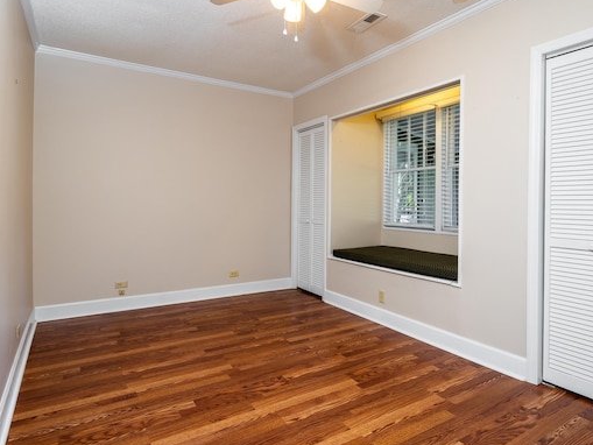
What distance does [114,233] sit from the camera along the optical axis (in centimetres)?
402

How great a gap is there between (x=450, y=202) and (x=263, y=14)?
2.75 meters

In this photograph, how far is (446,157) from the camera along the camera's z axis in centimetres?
414

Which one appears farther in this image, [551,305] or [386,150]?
[386,150]

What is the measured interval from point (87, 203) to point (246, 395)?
277 centimetres

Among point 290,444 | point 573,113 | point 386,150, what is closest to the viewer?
point 290,444

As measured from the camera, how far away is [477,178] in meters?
2.85

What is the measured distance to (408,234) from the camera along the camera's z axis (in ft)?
14.9

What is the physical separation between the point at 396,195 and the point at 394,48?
1.88 m

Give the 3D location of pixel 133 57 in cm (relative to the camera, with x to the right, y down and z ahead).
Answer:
(-174, -176, 382)

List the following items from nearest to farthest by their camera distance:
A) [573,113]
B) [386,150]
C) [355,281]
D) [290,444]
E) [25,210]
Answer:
[290,444] → [573,113] → [25,210] → [355,281] → [386,150]

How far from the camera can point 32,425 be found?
201 centimetres

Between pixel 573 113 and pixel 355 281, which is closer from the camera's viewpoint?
pixel 573 113

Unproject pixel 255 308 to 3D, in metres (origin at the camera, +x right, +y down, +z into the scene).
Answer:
(-0.47, 0.99, 4.23)

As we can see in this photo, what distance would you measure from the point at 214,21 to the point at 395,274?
281cm

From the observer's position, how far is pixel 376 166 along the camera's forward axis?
4.83 m

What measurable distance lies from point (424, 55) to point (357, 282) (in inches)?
93.4

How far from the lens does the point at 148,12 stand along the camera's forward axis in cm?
289

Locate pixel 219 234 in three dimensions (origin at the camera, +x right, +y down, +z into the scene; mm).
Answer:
(-987, 154, 4671)

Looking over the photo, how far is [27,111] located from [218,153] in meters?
2.00

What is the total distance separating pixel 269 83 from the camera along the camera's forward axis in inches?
183

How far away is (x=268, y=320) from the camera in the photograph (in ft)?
12.4

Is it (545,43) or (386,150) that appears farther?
(386,150)
